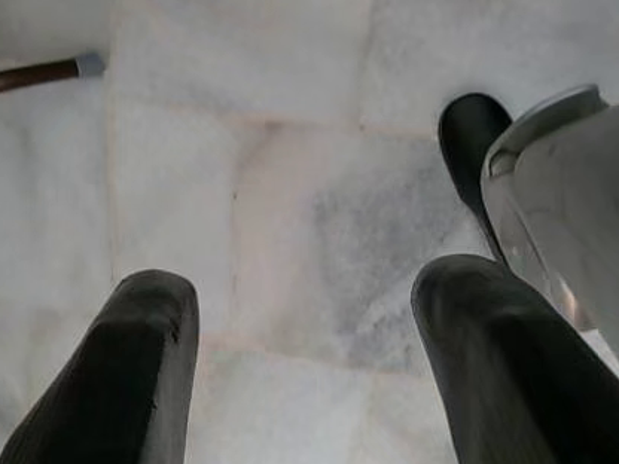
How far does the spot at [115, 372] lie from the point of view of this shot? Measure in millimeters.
about 65 millimeters

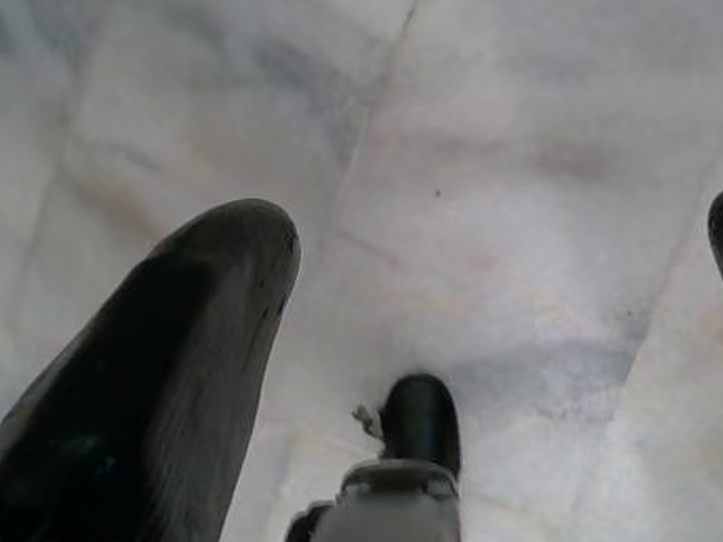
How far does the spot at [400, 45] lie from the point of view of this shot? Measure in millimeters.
about 633 millimeters

